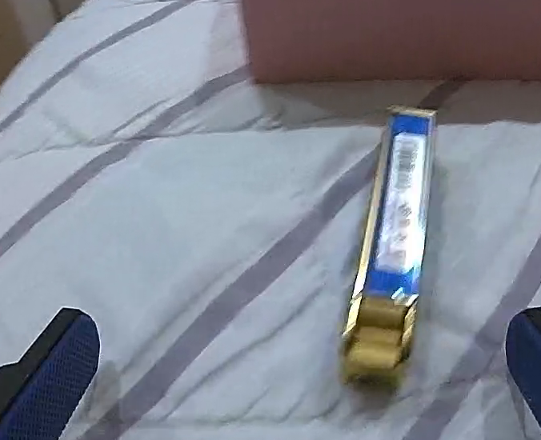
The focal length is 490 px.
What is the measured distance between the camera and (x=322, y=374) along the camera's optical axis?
11.4 centimetres

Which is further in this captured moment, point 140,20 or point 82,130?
point 140,20

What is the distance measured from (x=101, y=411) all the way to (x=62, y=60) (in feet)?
0.508

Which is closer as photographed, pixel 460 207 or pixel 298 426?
pixel 298 426

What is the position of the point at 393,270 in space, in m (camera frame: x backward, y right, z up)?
(-0.112, 0.028, -0.012)

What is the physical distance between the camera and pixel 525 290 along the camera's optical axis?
12.0 centimetres

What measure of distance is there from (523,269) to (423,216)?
0.035 m

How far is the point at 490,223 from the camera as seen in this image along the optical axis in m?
0.134

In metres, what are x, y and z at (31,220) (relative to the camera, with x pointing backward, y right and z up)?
(-0.148, -0.078, -0.002)

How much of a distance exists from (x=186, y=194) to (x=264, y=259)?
0.034 m

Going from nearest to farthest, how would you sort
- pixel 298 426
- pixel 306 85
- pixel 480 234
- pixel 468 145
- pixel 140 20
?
pixel 298 426 → pixel 480 234 → pixel 468 145 → pixel 306 85 → pixel 140 20

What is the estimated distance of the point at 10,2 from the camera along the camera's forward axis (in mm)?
813

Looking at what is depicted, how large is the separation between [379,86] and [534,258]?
8.5cm

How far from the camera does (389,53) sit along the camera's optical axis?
166 millimetres

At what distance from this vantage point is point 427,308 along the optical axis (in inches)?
4.78

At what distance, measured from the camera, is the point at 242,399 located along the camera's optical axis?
0.112 meters

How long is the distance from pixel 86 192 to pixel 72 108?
46 millimetres

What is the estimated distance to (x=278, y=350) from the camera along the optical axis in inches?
4.68

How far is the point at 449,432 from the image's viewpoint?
102 millimetres

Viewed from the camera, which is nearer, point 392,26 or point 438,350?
point 438,350

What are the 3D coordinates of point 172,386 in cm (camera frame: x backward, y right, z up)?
(-11.5, -2.4, -4.1)

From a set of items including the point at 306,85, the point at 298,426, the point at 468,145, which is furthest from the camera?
the point at 306,85
